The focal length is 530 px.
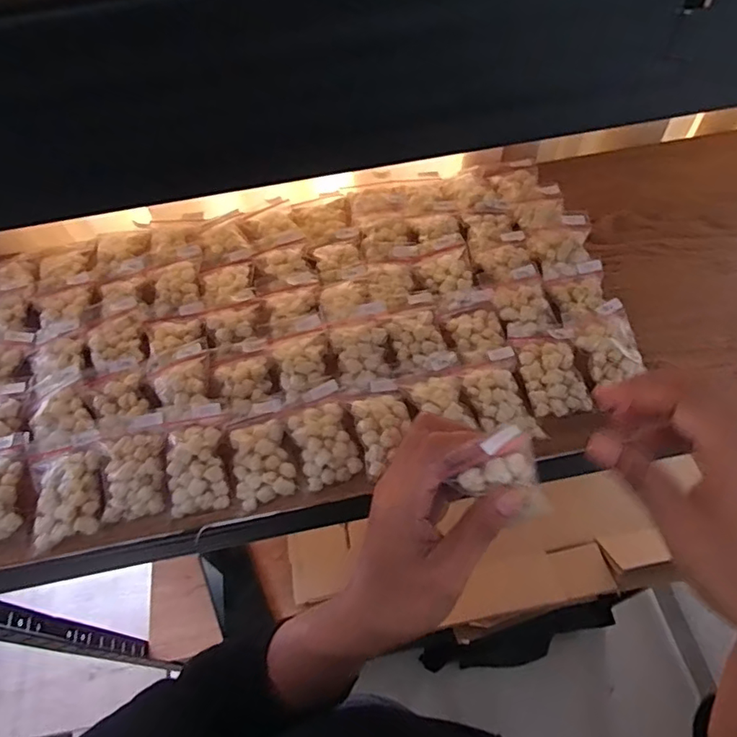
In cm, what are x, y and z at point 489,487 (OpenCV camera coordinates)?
(6.3, 6.2, 27.6)

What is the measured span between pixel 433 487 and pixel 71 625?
20.16 inches

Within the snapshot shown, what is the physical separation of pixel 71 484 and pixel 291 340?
0.558 feet

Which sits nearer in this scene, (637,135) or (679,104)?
(679,104)

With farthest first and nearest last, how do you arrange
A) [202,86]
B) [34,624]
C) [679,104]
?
[34,624] > [679,104] > [202,86]

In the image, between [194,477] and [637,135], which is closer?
[194,477]

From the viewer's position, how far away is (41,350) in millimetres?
396

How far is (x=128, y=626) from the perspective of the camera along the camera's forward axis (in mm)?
983

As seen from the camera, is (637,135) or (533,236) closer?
(533,236)

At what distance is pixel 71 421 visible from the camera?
1.187 ft

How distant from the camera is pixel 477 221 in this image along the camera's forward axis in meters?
0.45

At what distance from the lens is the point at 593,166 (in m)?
0.50

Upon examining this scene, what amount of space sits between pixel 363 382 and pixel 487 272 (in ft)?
0.45

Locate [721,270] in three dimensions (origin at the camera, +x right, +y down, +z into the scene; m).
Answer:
(0.288, -0.080, 0.431)

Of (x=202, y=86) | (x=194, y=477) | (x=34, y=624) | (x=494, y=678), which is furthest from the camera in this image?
(x=494, y=678)

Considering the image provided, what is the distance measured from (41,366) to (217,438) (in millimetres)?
152

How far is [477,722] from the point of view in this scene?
1330 mm

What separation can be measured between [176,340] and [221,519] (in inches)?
5.53

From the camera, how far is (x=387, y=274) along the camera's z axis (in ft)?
1.40

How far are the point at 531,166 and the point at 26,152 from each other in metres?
0.46

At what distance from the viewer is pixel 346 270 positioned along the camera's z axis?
0.43 meters

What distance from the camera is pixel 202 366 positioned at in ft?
1.24

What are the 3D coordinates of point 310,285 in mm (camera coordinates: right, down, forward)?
(-46, -66, 423)
